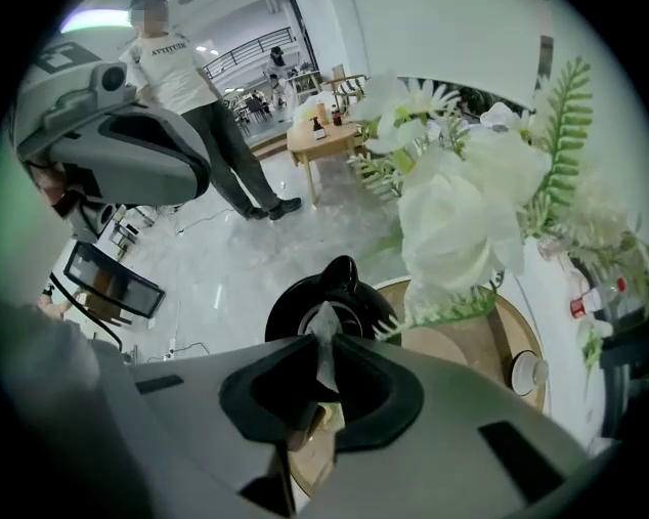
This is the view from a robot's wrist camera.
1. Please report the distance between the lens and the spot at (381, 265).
83 cm
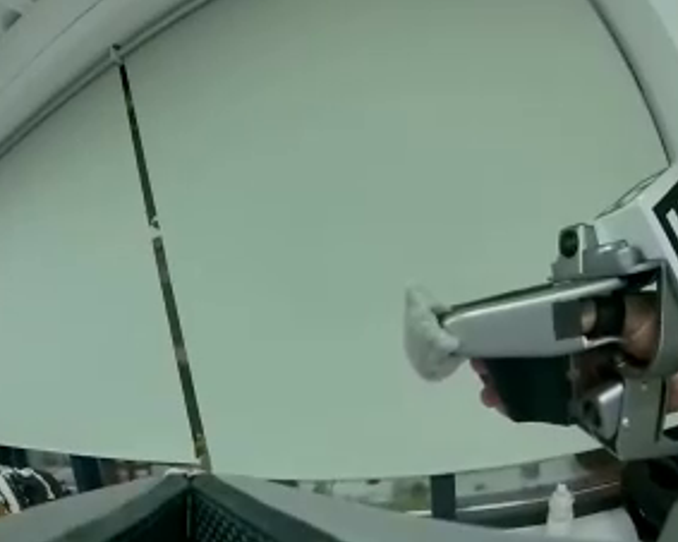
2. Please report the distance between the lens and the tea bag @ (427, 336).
22 cm
